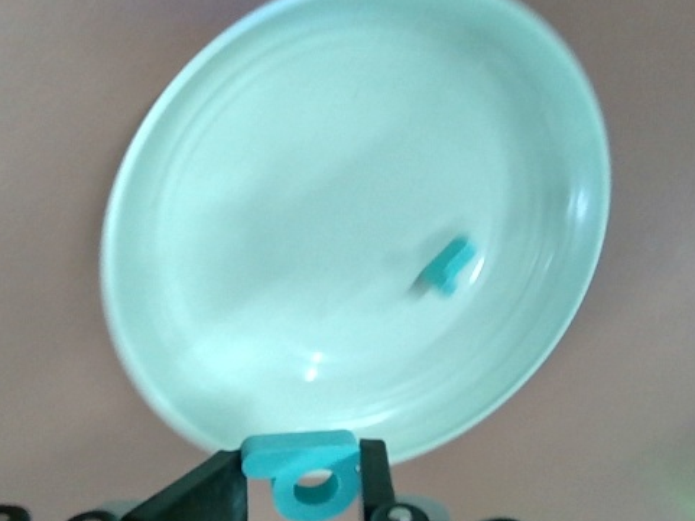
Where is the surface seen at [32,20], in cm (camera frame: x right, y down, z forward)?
(-9.4, -7.2, 16.5)

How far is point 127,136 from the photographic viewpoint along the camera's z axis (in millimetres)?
186

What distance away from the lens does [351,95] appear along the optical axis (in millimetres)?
199

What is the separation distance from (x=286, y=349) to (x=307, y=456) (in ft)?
0.303

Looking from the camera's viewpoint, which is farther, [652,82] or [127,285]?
[652,82]

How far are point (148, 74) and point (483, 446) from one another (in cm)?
25.1

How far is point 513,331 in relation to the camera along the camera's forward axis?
261 millimetres

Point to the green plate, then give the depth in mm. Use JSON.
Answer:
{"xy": [305, 136], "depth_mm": 201}

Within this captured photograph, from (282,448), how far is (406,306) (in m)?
0.115

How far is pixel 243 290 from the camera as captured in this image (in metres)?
0.217

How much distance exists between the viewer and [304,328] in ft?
0.767

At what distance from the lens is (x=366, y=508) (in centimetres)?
12.2

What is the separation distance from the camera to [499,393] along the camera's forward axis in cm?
26.2

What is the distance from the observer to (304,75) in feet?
0.625

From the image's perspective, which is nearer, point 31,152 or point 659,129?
point 31,152

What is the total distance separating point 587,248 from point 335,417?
0.437 feet

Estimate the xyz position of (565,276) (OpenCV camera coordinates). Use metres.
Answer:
(0.097, 0.007, 0.249)

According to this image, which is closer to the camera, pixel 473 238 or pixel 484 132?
pixel 484 132
